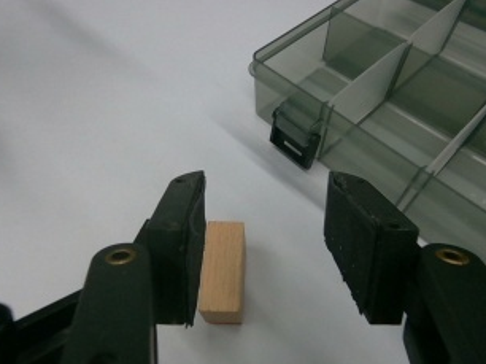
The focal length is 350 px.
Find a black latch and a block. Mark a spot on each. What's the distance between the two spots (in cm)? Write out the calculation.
Black latch: at (293, 143), depth: about 17.9 cm
Block: at (223, 269), depth: about 13.0 cm
Gap in the image plane: about 6.2 cm
Depth gap = 17.9 - 13.0 = 4.9 cm
Distance = sqrt(gap in the image plane^2 + depth gap^2) = sqrt(6.2^2 + 4.9^2) = 7.9 cm
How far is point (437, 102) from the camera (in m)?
0.180
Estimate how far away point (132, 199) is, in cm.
17.7
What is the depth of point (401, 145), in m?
0.188
